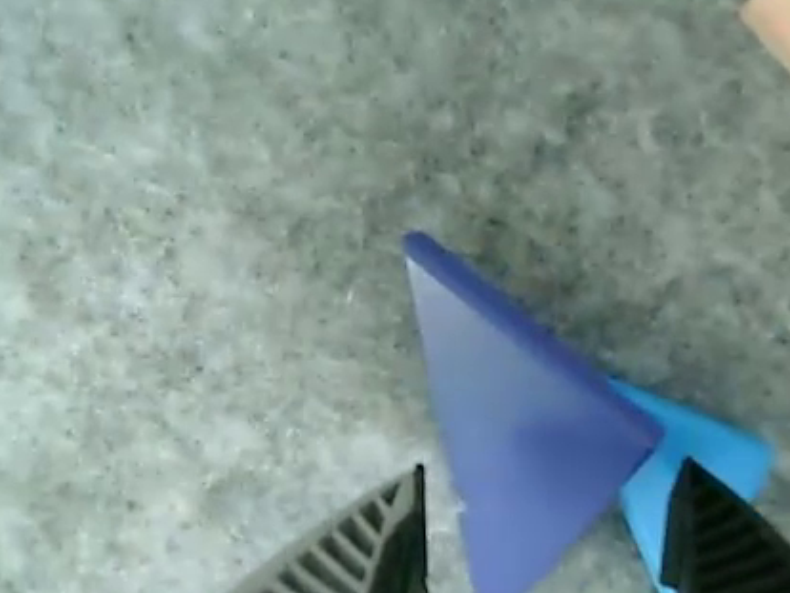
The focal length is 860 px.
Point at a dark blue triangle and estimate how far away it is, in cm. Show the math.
Pixel: (542, 441)
Opposite edges: (441, 433), (617, 394)
Span in pixels = sqrt((617 - 441)^2 + (433 - 394)^2) = 180 px
Real span: about 2.8 cm
Depth = focal length * real span / span in pixels = 860 * 2.8 / 180 = 13.4 cm
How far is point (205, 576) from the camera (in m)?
0.16
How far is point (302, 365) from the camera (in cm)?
15.0
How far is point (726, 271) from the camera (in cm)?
13.9
